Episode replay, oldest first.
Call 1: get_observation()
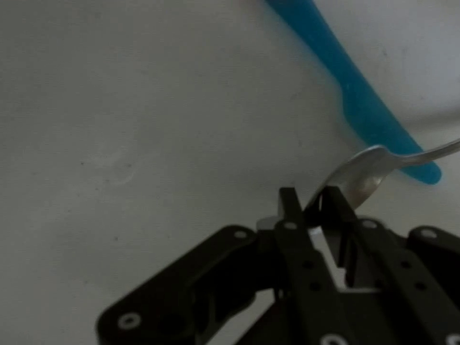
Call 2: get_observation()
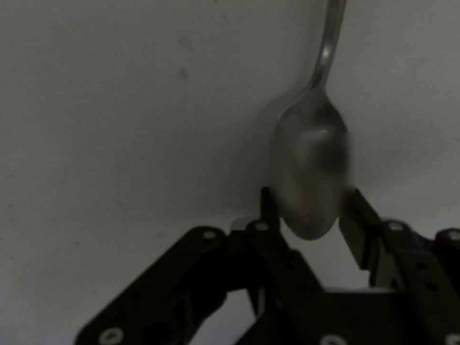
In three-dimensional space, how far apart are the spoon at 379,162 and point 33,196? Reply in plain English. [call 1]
About 0.187 metres, straight-line.
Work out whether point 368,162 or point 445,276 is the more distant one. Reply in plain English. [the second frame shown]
Point 368,162 is further.
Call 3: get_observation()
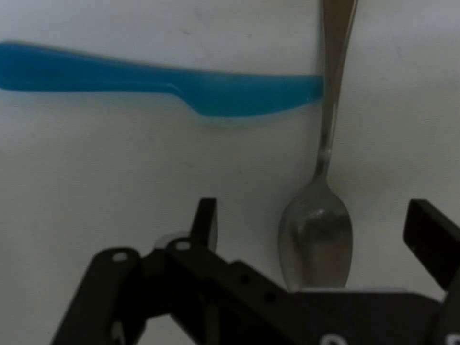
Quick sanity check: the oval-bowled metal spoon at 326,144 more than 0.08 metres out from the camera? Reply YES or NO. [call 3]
YES
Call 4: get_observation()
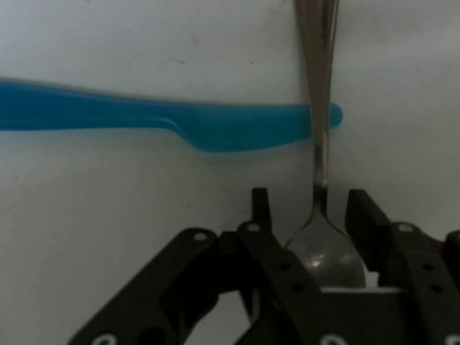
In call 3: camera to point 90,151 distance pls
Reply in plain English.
About 0.186 metres from the camera.
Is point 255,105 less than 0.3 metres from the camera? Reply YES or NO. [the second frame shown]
YES
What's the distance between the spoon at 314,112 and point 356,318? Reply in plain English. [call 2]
Just about 0.090 metres.
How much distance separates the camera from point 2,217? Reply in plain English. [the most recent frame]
That's 0.170 metres.
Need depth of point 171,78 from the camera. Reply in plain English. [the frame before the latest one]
0.181 metres, roughly.
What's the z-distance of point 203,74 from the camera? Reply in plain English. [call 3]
Maybe 0.183 metres.
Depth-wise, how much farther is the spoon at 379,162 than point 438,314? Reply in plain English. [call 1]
Looks like 0.114 metres.
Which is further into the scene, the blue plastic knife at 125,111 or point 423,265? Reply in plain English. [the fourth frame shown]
It would be the blue plastic knife at 125,111.
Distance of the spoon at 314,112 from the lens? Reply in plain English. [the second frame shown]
Somewhere near 0.150 metres.
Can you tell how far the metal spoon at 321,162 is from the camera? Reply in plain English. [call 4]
Looks like 0.168 metres.
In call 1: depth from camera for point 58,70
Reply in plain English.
About 0.182 metres.
